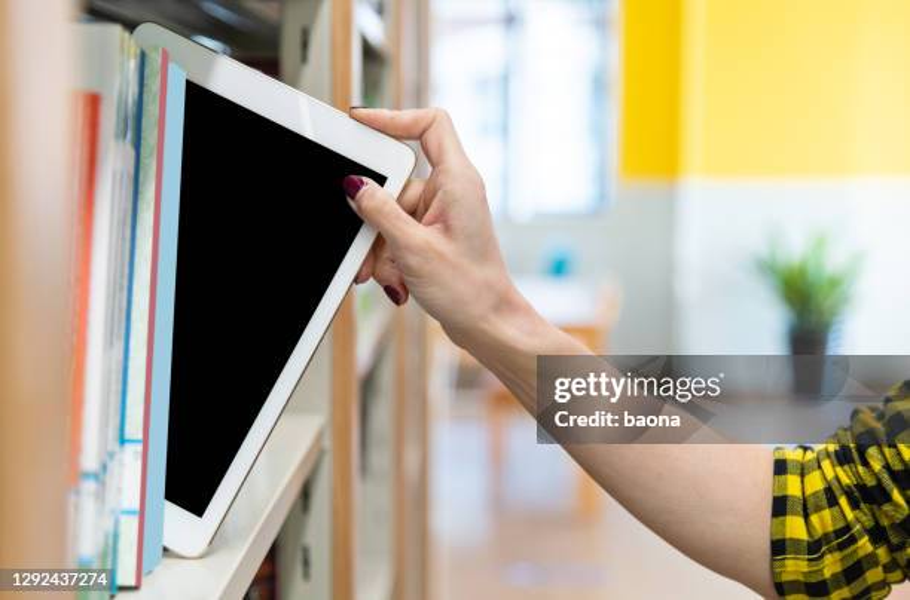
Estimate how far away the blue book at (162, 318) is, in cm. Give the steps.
Edges: (172, 64), (150, 572)
True size ≈ 23.3 cm
Apparent size = √((172 − 150)² + (572 − 64)²) = 508 px
Focal length ≈ 980 px
Depth = focal length × true size ÷ apparent size = 980 × 23.3 ÷ 508 = 44.9 cm
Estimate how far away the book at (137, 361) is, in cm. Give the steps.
Edges: (151, 47), (140, 584)
True size ≈ 23.2 cm
Apparent size = √((151 − 140)² + (584 − 47)²) = 537 px
Depth = focal length × true size ÷ apparent size = 980 × 23.2 ÷ 537 = 42.3 cm
